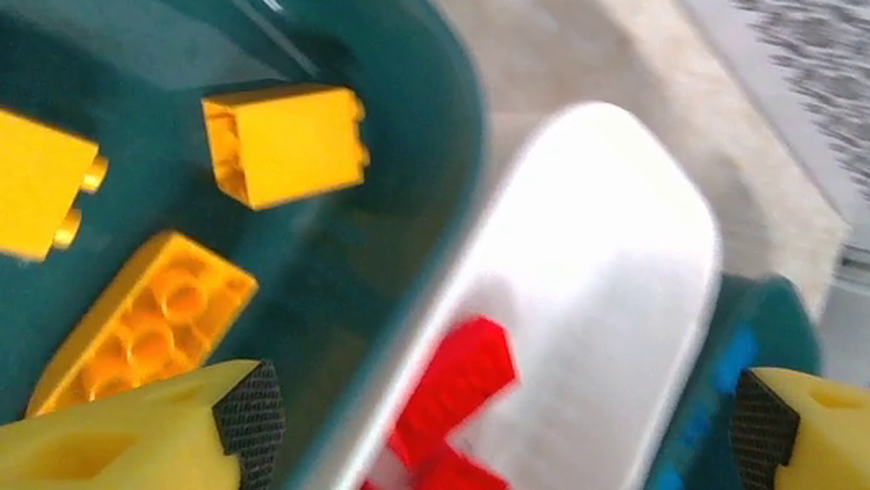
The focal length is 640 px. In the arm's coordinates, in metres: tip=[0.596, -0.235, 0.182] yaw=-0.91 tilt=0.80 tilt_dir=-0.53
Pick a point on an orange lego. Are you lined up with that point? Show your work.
Orange lego: pixel (286, 144)
Where the gripper would land if it went straight down: (165, 199)
Gap right in the image: about 0.027 m
Gap up in the image: about 0.020 m
Image right, in the arm's axes = (cos(yaw), sin(yaw)) = (cos(-0.91), sin(-0.91)) = (0.614, -0.790)
Image up, in the arm's axes = (-sin(yaw), cos(yaw)) = (0.790, 0.614)
Move = gap right * image right + gap up * image up = 0.027 * (0.614, -0.790) + 0.020 * (0.790, 0.614) = (0.032, -0.009) m
New position = tip + move = (0.596, -0.235) + (0.032, -0.009) = (0.628, -0.244) m
Length of the move = sqrt(0.032^2 + (-0.009)^2) = 0.033 m
Lined up (within 0.02 m)? 0.033 >= 0.02, so no
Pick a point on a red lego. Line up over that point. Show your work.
Red lego: pixel (470, 368)
Where the gripper would land if it went straight down: (165, 199)
Gap right in the image: about 0.108 m
Gap up in the image: about -0.088 m
Image right, in the arm's axes = (cos(yaw), sin(yaw)) = (cos(-0.91), sin(-0.91)) = (0.614, -0.790)
Image up, in the arm's axes = (-sin(yaw), cos(yaw)) = (0.790, 0.614)
Move = gap right * image right + gap up * image up = 0.108 * (0.614, -0.790) + (-0.088) * (0.790, 0.614) = (-0.003, -0.139) m
New position = tip + move = (0.596, -0.235) + (-0.003, -0.139) = (0.593, -0.374) m
Length of the move = sqrt((-0.003)^2 + (-0.139)^2) = 0.139 m
Lined up to begin with (within 0.02 m)? 0.139 >= 0.02, so no
